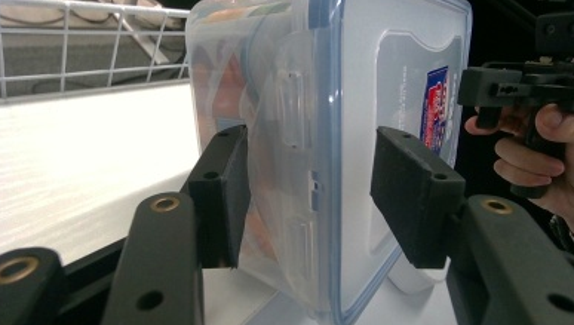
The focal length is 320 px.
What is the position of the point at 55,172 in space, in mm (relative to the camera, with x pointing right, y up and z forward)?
(-252, -11, 352)

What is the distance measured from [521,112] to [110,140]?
0.45 metres

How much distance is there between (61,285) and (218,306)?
288 mm

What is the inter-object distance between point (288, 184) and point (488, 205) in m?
0.07

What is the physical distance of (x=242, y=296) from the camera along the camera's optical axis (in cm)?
34.2

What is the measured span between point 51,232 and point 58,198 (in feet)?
0.14

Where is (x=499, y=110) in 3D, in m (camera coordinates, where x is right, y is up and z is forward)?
(0.177, 0.043, 0.264)

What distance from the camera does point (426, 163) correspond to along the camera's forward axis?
85mm

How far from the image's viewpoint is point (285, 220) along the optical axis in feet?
0.44

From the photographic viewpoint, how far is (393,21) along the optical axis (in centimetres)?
14.3

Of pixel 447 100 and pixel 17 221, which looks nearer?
pixel 447 100

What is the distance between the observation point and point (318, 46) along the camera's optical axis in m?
0.10

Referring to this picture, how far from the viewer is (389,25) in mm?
139

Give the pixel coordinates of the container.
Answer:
(361, 71)

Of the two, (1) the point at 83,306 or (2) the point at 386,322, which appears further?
(2) the point at 386,322

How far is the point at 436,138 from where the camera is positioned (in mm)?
229

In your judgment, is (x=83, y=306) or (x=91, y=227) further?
(x=91, y=227)

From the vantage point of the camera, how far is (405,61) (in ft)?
0.56
